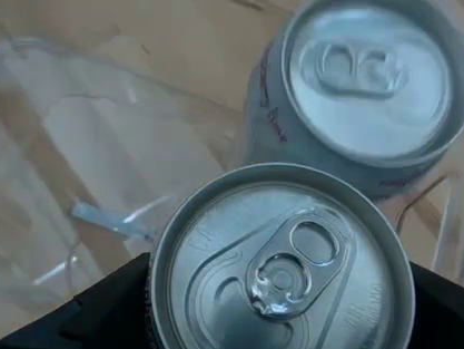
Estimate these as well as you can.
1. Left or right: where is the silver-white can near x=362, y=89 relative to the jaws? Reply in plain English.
In the photo, the silver-white can near x=362, y=89 is found to the right of the gripper.
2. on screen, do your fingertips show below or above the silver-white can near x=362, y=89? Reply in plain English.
The fingertips appear below the silver-white can near x=362, y=89 in the shot.
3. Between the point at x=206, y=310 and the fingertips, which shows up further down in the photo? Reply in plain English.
The point at x=206, y=310 is further down in the photo.
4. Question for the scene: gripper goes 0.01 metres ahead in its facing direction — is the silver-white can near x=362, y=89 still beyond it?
Yes
